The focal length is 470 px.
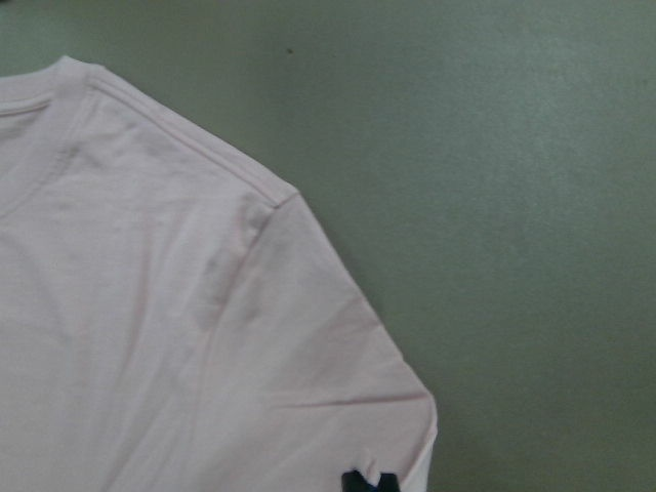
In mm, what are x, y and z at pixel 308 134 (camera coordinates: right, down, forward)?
(-11, -55, 236)

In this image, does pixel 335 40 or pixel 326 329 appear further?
pixel 335 40

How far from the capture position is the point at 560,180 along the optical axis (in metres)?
0.21

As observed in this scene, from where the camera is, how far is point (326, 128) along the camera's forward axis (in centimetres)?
23.6

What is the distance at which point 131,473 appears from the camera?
21.1 cm

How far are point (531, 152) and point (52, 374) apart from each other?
249mm

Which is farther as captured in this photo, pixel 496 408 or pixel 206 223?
pixel 206 223

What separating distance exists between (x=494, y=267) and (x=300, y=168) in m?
0.10

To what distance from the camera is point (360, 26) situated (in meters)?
0.24

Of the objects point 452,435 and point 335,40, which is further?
point 335,40

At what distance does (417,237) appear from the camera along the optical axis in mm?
218

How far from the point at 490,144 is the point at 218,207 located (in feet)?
0.44

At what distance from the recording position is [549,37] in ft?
0.75

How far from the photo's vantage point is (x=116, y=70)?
261 millimetres

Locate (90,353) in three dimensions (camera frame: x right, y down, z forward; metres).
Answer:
(-0.114, 0.052, 0.227)

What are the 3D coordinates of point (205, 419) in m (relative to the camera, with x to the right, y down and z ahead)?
(-0.056, 0.079, 0.213)

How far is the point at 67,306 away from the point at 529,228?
0.22 m

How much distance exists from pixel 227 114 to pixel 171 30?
63 millimetres

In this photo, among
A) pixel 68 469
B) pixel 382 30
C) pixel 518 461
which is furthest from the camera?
pixel 382 30

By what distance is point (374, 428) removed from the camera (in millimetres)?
202

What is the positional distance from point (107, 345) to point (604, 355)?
222 mm

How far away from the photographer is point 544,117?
8.71 inches

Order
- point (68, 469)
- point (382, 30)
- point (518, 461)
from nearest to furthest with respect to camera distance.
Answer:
point (518, 461) < point (68, 469) < point (382, 30)
